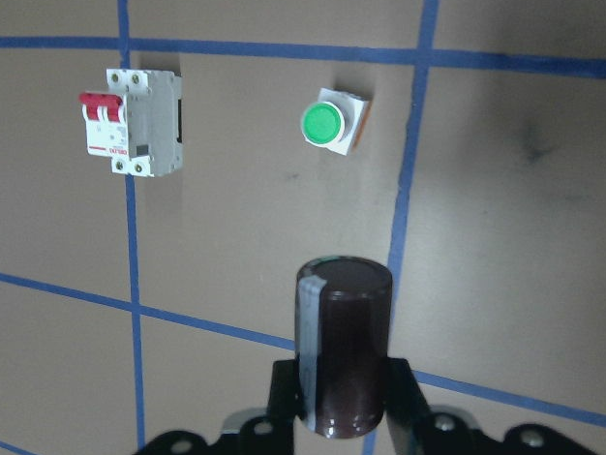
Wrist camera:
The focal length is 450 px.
depth of point (x=24, y=285) -> About 18.5 inches.
Looking at this photo, would you say point (x=506, y=10) is nearer to the camera than point (x=318, y=237)? -> Yes.
What's the distance to point (x=480, y=395) from the camera position? -> About 13.5 inches.
Quick one: depth of point (x=20, y=280)? -> About 18.5 inches.
what is distance of point (x=64, y=30) to the camera -> About 14.8 inches.
What's the depth to point (x=348, y=157)? -> About 12.9 inches.
